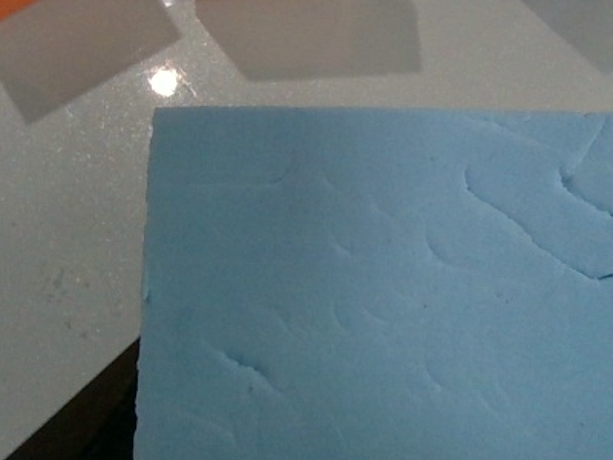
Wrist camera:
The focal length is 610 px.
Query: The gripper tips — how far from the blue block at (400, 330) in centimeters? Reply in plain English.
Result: Straight-line range from the fingertips to the blue block at (400, 330): 3.2cm.
